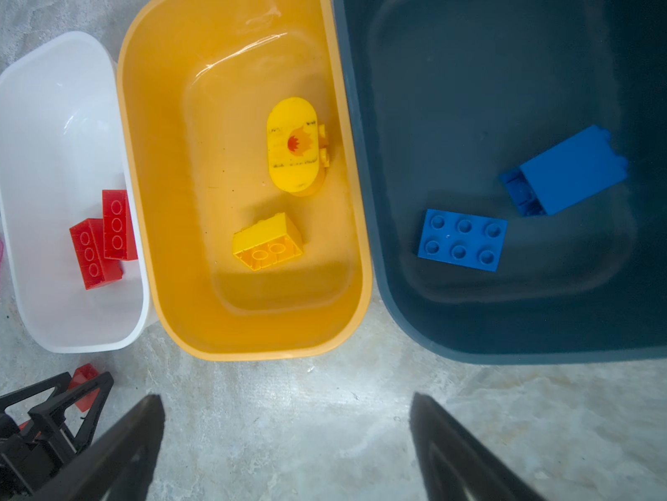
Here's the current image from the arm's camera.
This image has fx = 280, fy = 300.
What depth does the camera see pixel (597, 457) at?
A) 0.116 metres B) 0.221 metres C) 0.061 metres

B)

Where along the depth axis is the blue tub at (471, 347), counting from the camera?
A) 0.169 metres B) 0.305 metres

A)

In three-dimensional space, how far apart are pixel (557, 208) and the blue tub at (471, 347)?
A) 0.089 metres B) 0.360 metres C) 0.724 metres D) 0.179 metres

A)

How far apart are pixel (151, 367) and pixel (197, 209) in real space, point to point?
A) 0.069 metres B) 0.173 metres C) 0.109 metres

B)

Verify: pixel (557, 208) has smaller depth from the camera than pixel (197, 209).
A) No B) Yes

B)

Depth check: which is nearer the camera, pixel (353, 241) or pixel (266, 345)?
A) pixel (266, 345) B) pixel (353, 241)

A)

How far away does pixel (151, 367) sit from the point where this was shot?
A) 0.608 metres B) 0.277 metres

B)

How far away from the viewer does pixel (253, 167) sit?
A) 0.113 metres B) 1.077 metres C) 0.240 metres D) 0.509 metres

C)

